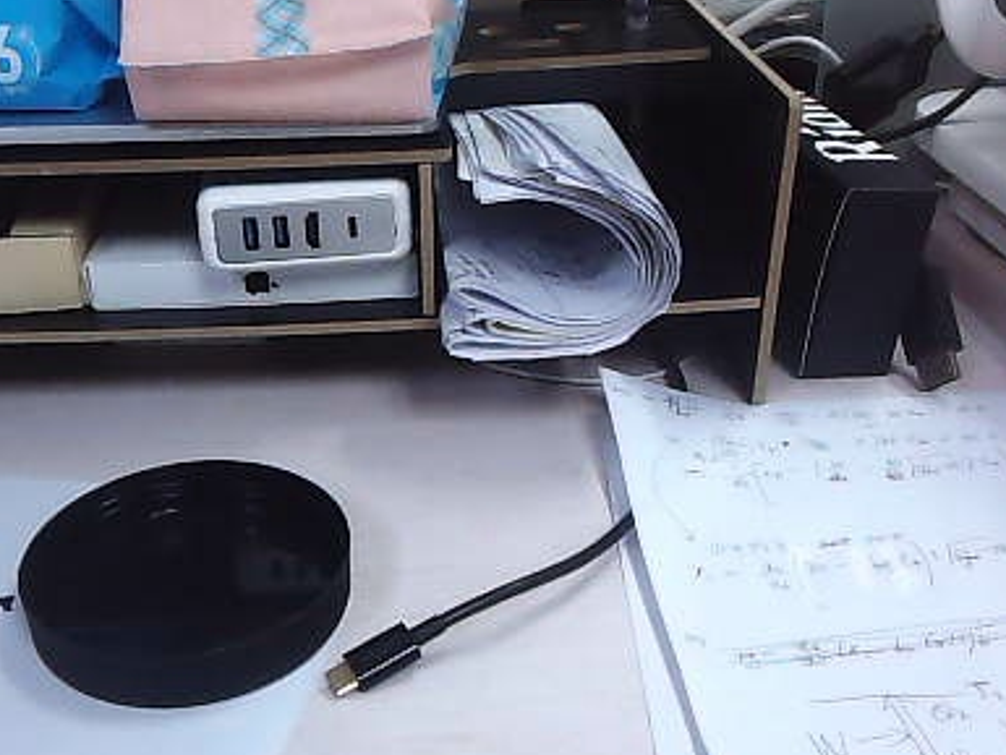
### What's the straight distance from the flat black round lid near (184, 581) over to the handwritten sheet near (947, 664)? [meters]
0.221

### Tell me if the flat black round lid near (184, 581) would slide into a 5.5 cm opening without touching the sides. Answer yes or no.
no

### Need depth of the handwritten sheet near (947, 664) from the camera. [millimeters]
331

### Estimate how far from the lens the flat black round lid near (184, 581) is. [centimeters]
36.7

